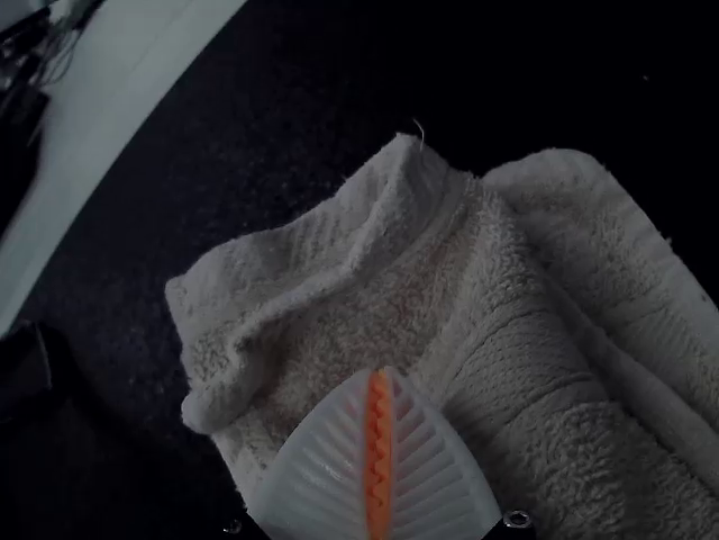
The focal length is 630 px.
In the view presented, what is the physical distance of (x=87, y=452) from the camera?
0.283 m

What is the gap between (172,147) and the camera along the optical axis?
14.22 inches

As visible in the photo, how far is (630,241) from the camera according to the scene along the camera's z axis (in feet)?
0.479

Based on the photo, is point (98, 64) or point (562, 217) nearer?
point (562, 217)

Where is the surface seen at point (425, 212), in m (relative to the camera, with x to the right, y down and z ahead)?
(0.014, -0.017, 0.156)

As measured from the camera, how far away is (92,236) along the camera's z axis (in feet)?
1.272

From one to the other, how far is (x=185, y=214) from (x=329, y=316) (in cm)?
17.7

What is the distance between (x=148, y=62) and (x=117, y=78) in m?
0.076

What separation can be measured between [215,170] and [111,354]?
0.112m

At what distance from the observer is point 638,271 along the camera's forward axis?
14.2cm

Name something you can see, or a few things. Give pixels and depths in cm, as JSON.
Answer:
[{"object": "towel", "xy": [517, 350], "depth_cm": 12.9}]

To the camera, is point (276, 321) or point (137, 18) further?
point (137, 18)

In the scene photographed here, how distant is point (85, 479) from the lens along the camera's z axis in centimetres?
27.5

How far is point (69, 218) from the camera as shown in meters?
0.451

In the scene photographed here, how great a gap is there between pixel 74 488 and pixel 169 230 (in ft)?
0.497

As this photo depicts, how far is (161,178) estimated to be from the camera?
352 mm

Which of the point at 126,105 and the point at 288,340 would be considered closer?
the point at 288,340

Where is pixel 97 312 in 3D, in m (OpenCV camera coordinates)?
(-0.159, 0.018, 0.335)
